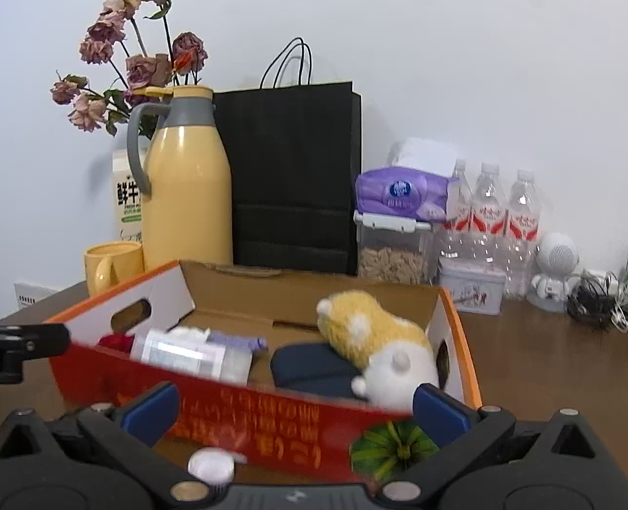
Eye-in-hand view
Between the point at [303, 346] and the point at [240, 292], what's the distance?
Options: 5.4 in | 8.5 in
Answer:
5.4 in
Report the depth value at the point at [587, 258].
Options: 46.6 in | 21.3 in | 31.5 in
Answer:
21.3 in
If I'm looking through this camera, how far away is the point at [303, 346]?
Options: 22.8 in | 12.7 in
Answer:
12.7 in
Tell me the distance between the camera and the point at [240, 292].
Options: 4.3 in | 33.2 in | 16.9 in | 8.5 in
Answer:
16.9 in
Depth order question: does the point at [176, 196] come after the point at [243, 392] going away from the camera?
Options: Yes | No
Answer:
Yes
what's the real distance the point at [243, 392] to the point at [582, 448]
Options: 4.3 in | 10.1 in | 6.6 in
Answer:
6.6 in
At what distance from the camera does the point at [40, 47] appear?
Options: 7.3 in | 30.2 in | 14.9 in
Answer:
30.2 in
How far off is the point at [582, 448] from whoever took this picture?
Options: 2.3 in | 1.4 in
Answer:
2.3 in
